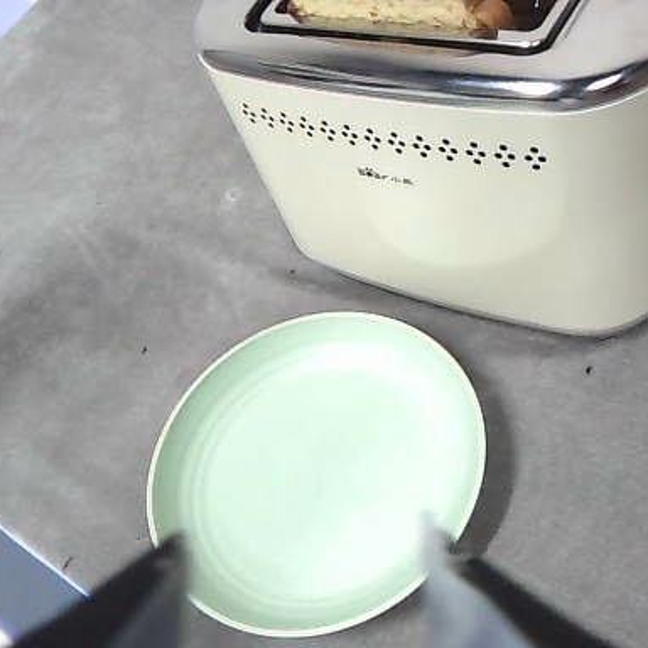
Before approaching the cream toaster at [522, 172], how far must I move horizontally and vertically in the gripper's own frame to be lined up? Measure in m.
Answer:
0.091 m to the right and 0.046 m up
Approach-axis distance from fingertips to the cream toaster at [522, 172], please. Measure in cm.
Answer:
22.8 cm
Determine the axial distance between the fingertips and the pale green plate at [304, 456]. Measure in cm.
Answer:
29.4 cm
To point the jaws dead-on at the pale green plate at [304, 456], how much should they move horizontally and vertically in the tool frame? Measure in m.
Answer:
0.004 m to the left and 0.121 m down
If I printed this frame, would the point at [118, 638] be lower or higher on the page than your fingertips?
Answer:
lower
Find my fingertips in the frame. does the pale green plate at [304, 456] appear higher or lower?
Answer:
higher
